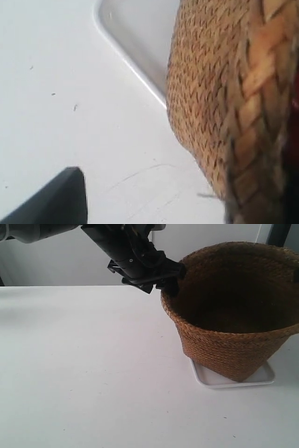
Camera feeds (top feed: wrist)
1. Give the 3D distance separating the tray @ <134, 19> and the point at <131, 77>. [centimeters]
Approximately 6.0 cm.
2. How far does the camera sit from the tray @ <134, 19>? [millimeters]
Approximately 365 mm.
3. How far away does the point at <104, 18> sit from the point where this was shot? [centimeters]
Approximately 36.2 cm.
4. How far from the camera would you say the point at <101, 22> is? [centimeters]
Approximately 36.1 cm.
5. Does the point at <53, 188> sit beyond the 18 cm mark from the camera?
Nope.
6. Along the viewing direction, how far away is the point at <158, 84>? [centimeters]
Approximately 35.2 cm.
